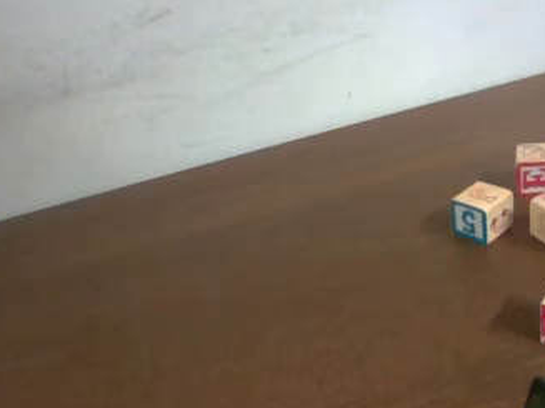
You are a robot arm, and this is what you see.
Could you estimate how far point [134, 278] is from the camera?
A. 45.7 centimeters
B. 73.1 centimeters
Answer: A. 45.7 centimeters
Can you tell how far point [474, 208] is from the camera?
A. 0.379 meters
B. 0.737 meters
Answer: A. 0.379 meters
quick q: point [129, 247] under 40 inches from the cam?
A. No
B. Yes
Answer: B. Yes
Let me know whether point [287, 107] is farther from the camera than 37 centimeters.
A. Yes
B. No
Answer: A. Yes
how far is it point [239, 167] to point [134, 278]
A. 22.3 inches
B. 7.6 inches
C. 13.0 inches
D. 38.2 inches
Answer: B. 7.6 inches
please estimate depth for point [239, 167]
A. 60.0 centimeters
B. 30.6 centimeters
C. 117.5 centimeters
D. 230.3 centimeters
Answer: A. 60.0 centimeters
